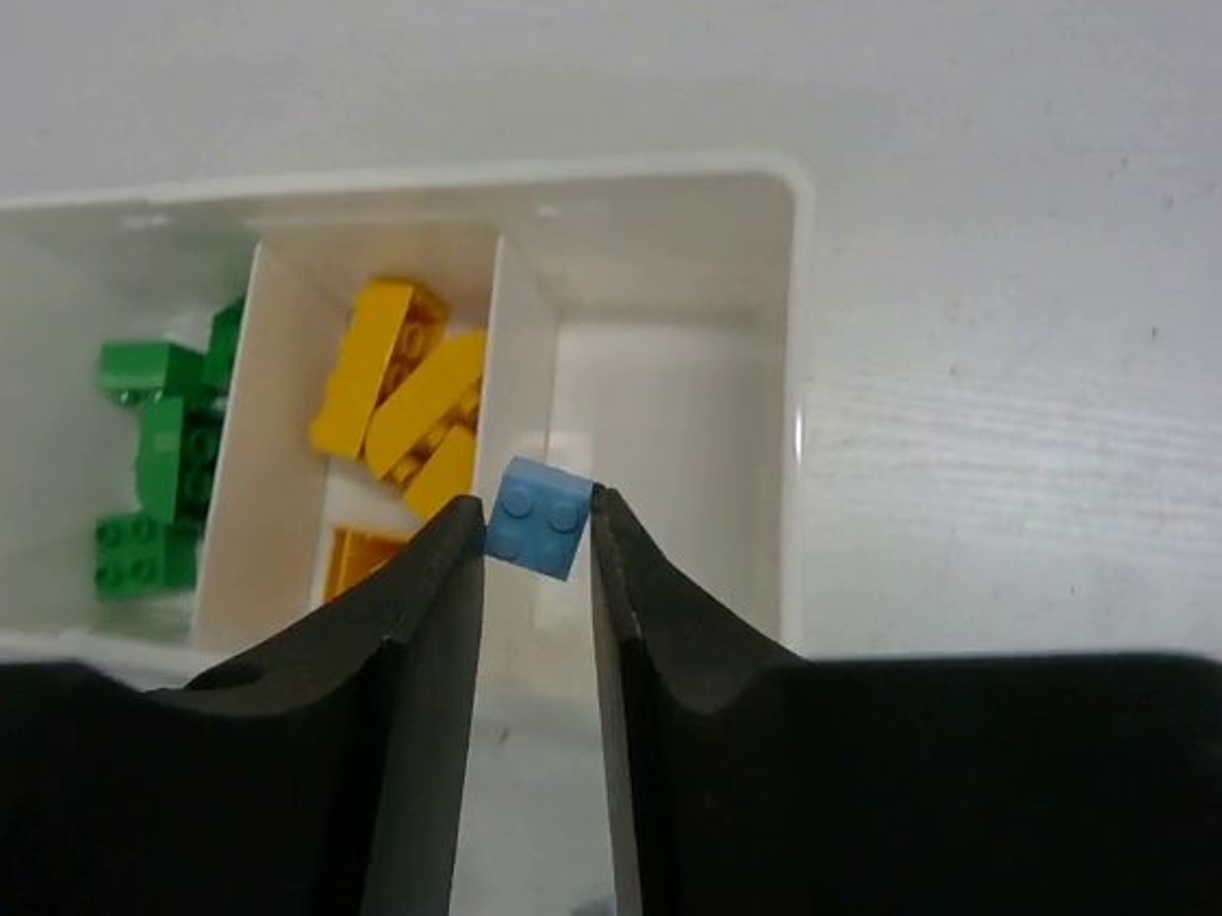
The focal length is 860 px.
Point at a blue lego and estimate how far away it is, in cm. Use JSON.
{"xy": [541, 513], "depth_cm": 14.7}
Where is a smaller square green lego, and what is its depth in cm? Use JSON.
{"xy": [222, 328], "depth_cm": 34.1}
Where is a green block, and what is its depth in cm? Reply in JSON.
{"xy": [144, 556], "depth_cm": 31.9}
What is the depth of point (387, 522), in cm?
31.3
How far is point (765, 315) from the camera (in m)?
0.289
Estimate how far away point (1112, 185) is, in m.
0.278
